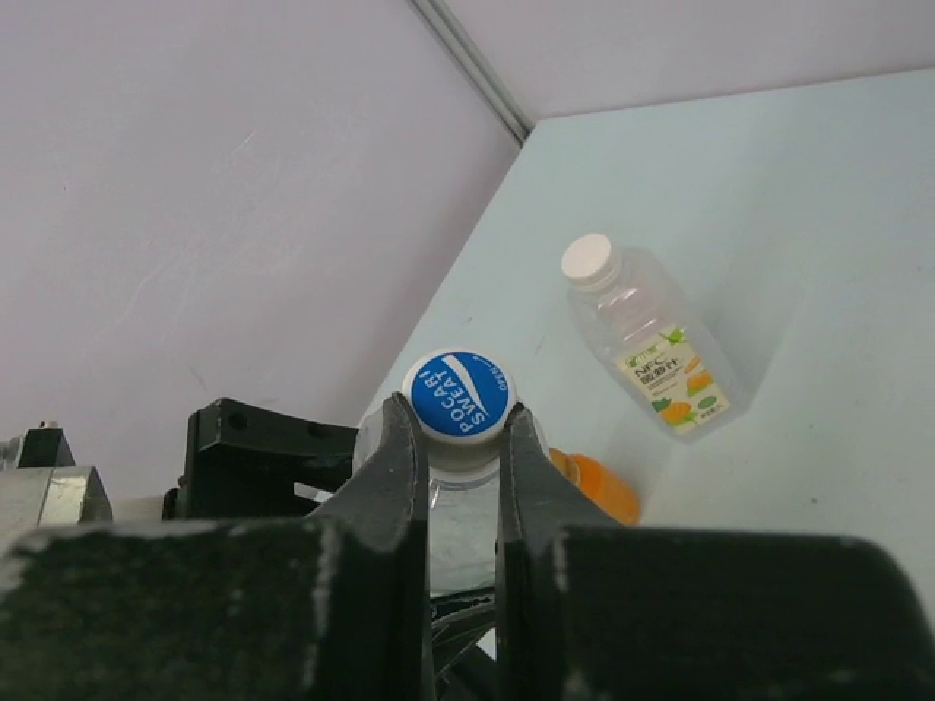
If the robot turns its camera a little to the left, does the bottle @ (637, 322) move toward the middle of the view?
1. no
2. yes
1. no
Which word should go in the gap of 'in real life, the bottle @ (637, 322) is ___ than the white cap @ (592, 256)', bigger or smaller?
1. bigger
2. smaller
1. bigger
